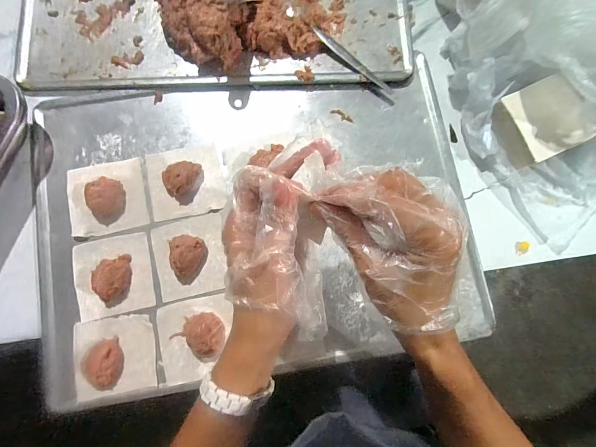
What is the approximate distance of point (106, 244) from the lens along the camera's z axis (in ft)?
1.116

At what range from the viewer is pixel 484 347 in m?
1.047

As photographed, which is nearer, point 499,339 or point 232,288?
point 232,288

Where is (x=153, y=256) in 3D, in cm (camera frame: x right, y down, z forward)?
(-15.4, 3.6, 34.0)

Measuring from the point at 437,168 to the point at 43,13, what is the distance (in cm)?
48.5

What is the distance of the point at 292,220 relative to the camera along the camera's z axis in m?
0.204

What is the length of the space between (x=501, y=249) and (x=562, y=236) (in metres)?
0.067

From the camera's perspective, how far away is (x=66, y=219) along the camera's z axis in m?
0.342

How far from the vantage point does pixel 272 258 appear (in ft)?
0.654

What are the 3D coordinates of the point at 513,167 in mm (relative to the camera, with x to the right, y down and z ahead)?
(232, -60, 351)

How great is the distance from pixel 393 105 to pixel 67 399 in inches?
18.05

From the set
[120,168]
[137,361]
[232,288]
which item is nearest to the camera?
[232,288]

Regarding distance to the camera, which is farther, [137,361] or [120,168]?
[120,168]

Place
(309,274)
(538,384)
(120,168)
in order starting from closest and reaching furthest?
(309,274)
(120,168)
(538,384)

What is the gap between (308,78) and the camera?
363mm

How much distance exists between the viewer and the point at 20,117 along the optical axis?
31.7 centimetres

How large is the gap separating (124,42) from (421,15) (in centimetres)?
35.5

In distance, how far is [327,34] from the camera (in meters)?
0.379

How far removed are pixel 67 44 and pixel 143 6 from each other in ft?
0.319

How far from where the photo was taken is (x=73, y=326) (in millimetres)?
321

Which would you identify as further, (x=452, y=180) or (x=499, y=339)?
(x=499, y=339)

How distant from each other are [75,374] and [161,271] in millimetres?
127

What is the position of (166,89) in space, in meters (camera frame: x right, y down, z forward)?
(-0.150, -0.153, 0.366)
